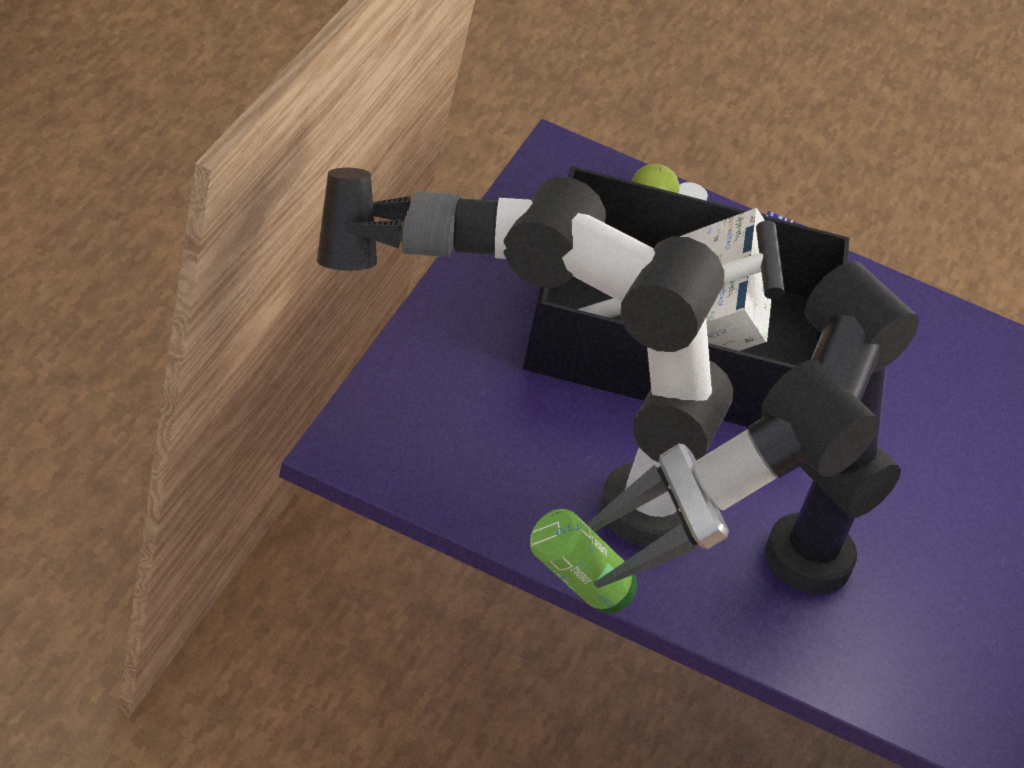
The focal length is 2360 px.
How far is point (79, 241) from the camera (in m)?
4.040
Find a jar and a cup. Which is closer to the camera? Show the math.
Jar: at (581, 560), depth ≈ 253.2 cm
Cup: at (337, 218), depth ≈ 284.1 cm
Comparison: 253.2 < 284.1
Answer: jar
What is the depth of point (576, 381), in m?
3.129
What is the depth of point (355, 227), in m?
2.827
